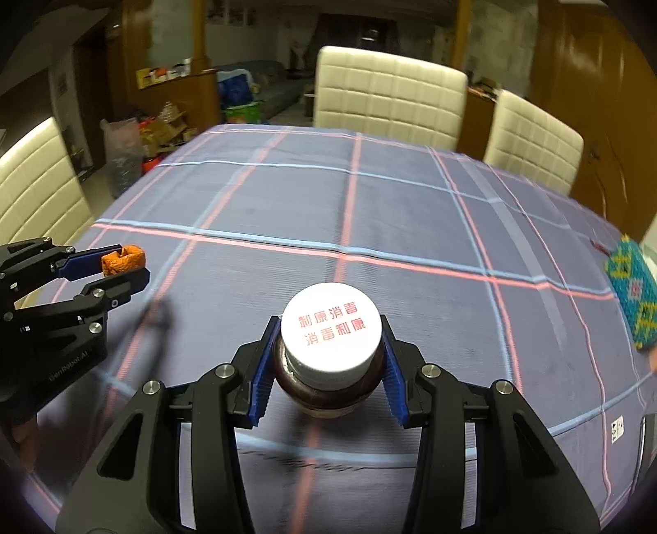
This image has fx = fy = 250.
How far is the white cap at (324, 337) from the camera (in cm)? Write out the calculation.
Actual size ≈ 2.9 cm
Edges: (285, 347), (381, 323)
Size in pixels = √((381 − 285)² + (347 − 323)²) = 99 px
Distance = focal length × actual size / size in pixels = 250 × 2.9 / 99 = 7.3 cm
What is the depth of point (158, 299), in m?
0.18
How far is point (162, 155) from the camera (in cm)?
182.4
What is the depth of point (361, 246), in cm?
24.2
